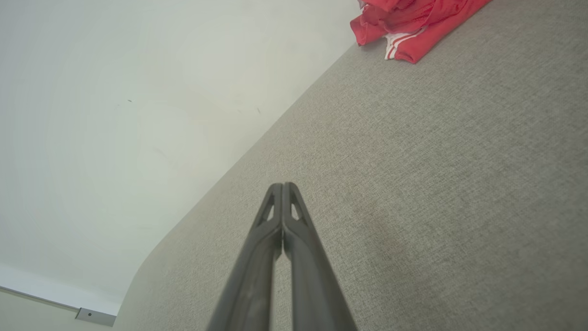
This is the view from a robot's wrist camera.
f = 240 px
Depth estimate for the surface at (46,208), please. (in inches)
Around 28.3 inches.
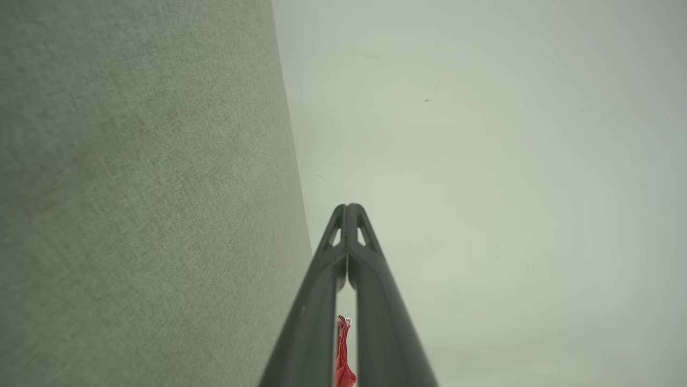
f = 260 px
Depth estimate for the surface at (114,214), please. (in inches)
Around 5.4 inches.
